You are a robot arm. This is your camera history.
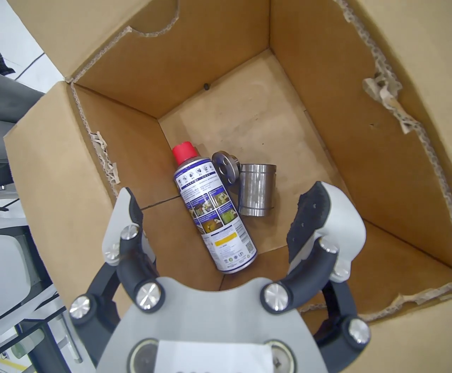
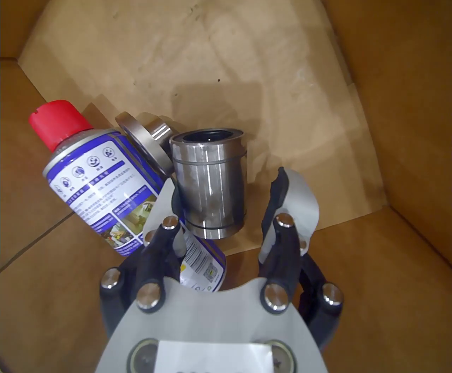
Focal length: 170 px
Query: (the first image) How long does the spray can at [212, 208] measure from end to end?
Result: 19.4 cm
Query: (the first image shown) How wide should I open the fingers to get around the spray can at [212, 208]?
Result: 6.0 cm
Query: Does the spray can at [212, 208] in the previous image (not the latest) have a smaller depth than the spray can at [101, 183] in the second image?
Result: No
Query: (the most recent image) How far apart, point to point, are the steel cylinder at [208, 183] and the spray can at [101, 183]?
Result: 6.9 cm
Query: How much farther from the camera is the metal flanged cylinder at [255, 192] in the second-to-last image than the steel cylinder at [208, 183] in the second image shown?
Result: 12.9 cm
